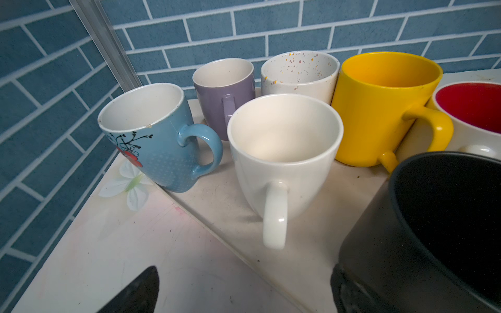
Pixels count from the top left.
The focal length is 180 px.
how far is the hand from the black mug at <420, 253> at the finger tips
78 millimetres

